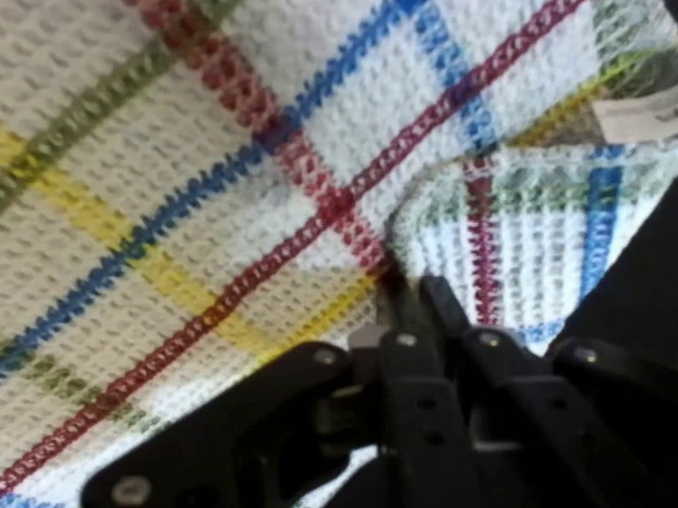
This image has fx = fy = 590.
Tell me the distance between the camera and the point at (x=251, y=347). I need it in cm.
15.9cm
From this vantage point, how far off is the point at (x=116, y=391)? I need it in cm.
15.2cm
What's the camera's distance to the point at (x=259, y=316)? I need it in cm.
15.4cm
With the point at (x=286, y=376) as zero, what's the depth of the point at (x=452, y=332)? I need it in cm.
2.6cm
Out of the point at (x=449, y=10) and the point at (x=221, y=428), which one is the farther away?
the point at (x=449, y=10)
